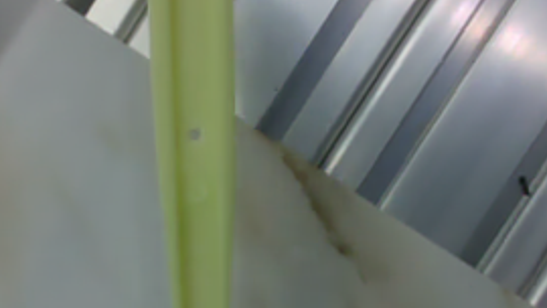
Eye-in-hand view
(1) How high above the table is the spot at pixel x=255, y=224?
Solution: 0.000 m
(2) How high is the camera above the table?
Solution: 0.308 m
